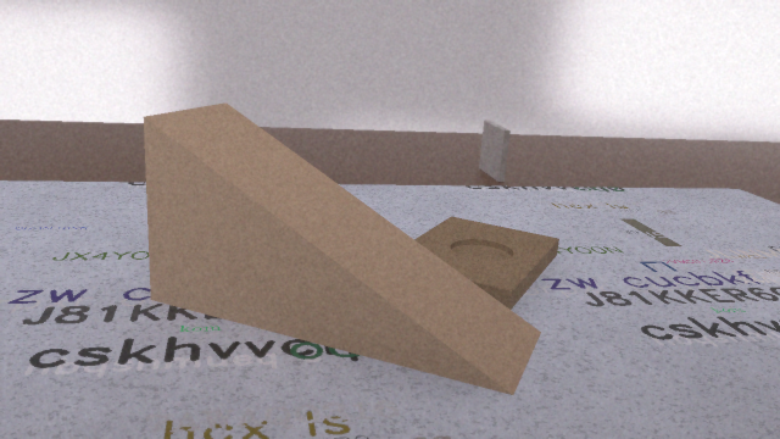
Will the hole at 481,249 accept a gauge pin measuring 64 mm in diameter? No.
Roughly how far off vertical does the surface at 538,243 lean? 90 deg.
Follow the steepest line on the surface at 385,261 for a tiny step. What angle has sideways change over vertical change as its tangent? 63 deg.
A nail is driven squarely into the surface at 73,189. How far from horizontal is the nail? 90 deg.
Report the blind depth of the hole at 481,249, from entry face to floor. 3 mm.
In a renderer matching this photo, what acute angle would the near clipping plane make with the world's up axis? 17 deg.
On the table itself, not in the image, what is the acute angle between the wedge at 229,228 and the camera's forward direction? 69 deg.
